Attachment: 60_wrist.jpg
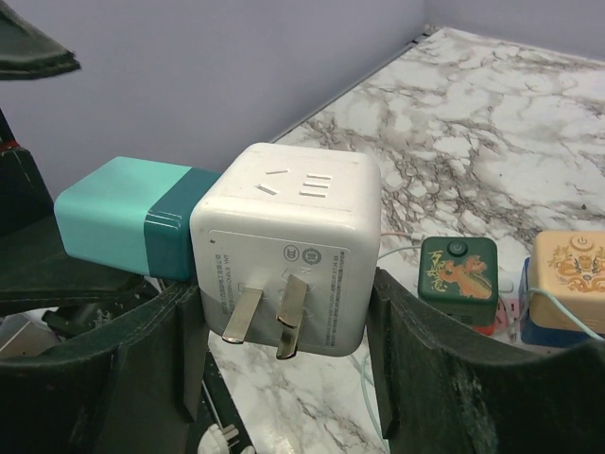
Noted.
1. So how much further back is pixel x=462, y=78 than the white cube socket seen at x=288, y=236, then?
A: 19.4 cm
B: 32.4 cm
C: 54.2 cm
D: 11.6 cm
C
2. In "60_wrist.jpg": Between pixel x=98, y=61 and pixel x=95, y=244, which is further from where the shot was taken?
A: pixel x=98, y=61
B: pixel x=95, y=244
A
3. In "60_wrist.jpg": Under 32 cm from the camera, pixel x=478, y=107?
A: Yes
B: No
B
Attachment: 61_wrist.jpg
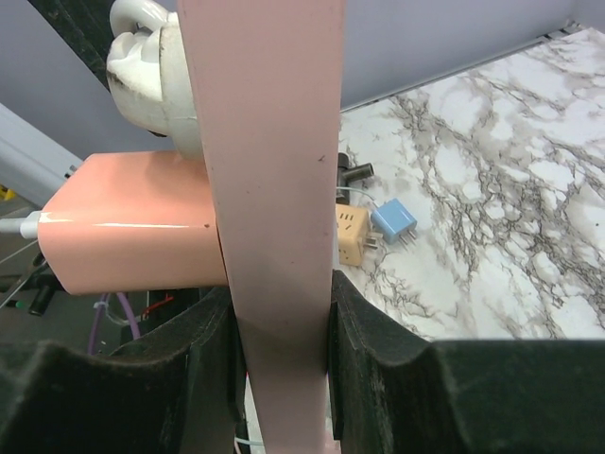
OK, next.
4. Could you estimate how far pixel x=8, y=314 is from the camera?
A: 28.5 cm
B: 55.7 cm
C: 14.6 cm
B
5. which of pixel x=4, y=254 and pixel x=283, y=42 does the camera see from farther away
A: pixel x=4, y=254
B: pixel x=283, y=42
A
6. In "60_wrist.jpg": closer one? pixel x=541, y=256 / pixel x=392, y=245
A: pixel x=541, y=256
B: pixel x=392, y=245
A
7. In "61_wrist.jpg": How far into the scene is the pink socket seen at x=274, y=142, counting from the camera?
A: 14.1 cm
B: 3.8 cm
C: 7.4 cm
C
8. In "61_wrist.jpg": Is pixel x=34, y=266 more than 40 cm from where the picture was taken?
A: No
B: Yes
B
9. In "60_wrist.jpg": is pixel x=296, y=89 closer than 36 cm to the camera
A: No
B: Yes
A
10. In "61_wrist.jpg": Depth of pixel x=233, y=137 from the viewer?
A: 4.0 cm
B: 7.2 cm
B
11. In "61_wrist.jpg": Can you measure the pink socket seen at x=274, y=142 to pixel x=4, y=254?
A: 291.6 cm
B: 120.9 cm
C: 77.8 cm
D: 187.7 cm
C
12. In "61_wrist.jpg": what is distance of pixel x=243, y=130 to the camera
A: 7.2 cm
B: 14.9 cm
A
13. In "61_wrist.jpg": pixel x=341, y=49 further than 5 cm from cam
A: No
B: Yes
B
